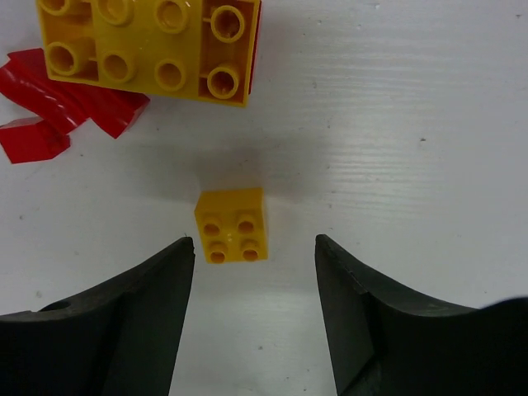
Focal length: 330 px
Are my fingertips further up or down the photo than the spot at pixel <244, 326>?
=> up
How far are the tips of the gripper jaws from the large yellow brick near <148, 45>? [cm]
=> ~9 cm
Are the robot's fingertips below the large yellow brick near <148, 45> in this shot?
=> yep
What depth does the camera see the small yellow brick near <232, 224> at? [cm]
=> ~15 cm
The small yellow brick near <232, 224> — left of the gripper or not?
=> yep
